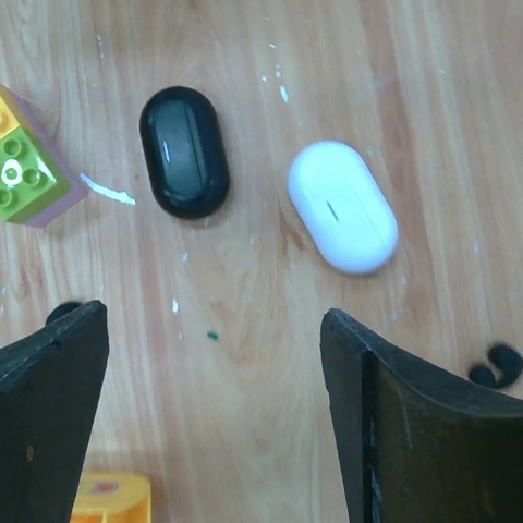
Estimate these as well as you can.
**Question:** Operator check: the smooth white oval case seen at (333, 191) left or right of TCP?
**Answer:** Right

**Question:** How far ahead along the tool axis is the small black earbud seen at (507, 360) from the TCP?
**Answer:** About 2.7 centimetres

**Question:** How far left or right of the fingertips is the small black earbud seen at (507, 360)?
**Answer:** 14.2 centimetres right

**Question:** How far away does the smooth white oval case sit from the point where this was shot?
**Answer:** About 22.1 centimetres

